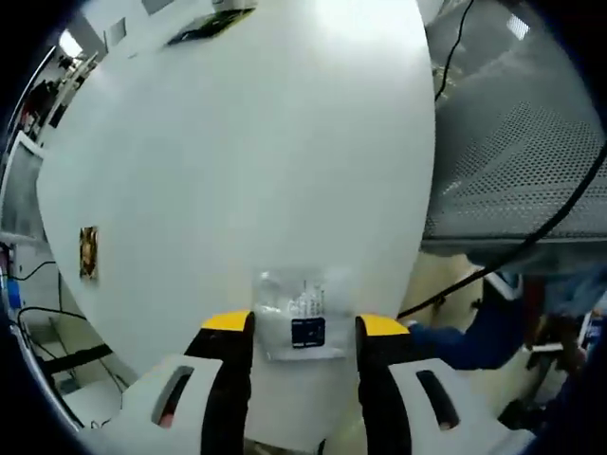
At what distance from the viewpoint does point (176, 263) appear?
12.5 cm

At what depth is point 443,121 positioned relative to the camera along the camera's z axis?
0.147 m

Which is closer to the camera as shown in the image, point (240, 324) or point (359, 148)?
point (240, 324)

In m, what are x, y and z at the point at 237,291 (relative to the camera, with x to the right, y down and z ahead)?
(-0.046, 0.042, 0.122)

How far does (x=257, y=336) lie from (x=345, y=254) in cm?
8.1

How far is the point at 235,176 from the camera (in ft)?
0.437

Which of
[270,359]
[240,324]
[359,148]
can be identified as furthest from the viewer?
[359,148]

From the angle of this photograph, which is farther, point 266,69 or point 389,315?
point 266,69

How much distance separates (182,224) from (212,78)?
155 mm

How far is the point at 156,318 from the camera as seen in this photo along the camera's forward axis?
0.118 metres

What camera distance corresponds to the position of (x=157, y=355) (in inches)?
4.41

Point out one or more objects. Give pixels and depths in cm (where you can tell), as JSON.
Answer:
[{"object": "small clear sachet", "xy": [303, 320]}, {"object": "white round table", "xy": [237, 171], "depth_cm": 13.4}]

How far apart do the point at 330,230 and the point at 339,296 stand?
0.139ft

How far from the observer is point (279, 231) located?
0.419 feet

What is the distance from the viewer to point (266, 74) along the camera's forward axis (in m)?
0.148

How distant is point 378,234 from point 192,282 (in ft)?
0.439

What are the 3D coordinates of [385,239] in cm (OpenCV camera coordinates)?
(5.2, 0.8, 12.8)

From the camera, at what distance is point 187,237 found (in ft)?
0.417
